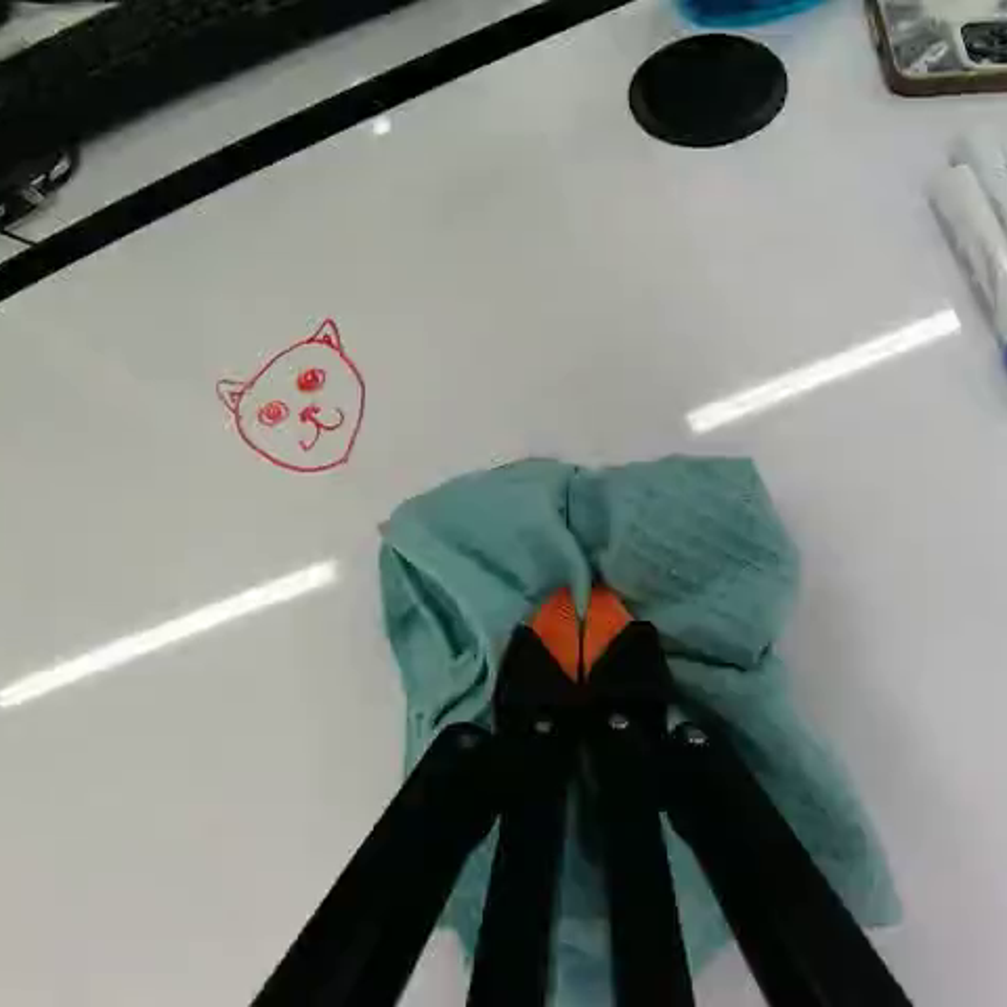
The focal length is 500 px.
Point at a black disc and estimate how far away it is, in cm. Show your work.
Location: (710, 91)
Edge pixels: (628, 91), (787, 91)
Span in pixels = 787 - 628 = 159 px
True span ≈ 9.2 cm
Depth = focal length * true span / span in pixels = 500 * 9.2 / 159 = 28.9 cm
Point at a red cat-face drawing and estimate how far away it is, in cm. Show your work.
Location: (301, 397)
Edge pixels: (245, 443), (359, 376)
Span in pixels = sqrt((359 - 245)^2 + (443 - 376)^2) = 132 px
True span ≈ 7.2 cm
Depth = focal length * true span / span in pixels = 500 * 7.2 / 132 = 27.3 cm
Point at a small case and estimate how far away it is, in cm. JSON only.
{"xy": [953, 45], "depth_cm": 26.2}
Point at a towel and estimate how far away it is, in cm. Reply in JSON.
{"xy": [697, 550], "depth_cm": 17.3}
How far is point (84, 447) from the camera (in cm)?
28.3
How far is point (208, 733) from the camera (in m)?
0.23
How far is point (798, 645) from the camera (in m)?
0.21
